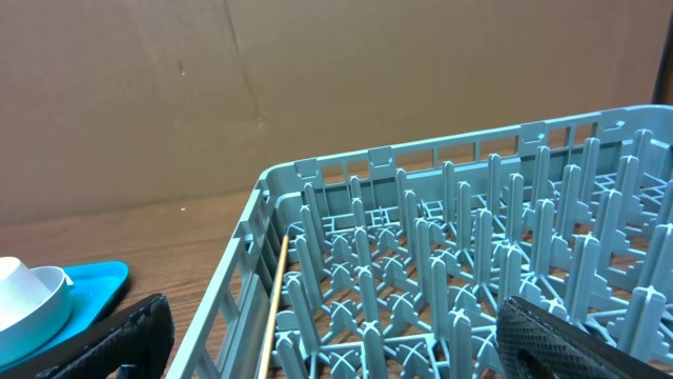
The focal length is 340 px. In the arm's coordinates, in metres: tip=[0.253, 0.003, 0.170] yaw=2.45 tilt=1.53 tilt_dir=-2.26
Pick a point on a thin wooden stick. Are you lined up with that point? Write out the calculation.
Thin wooden stick: at (276, 305)
Where the gripper would land, going straight down: below the image
Offset right in the image ≈ -0.084 m
Offset up in the image ≈ 0.169 m
Image right, in the arm's axes = (cos(yaw), sin(yaw)) = (cos(2.45), sin(2.45)) = (-0.770, 0.638)
Image up, in the arm's axes = (-sin(yaw), cos(yaw)) = (-0.638, -0.770)
Move = offset right × image right + offset up × image up = -0.084 × (-0.770, 0.638) + 0.169 × (-0.638, -0.770) = (-0.043, -0.184) m
New position = tip + move = (0.253, 0.003) + (-0.043, -0.184) = (0.210, -0.181) m
Length of the move = √((-0.043)² + (-0.184)²) = 0.189 m
Lined up (within 0.02 m)? 0.189 ≥ 0.02, so no
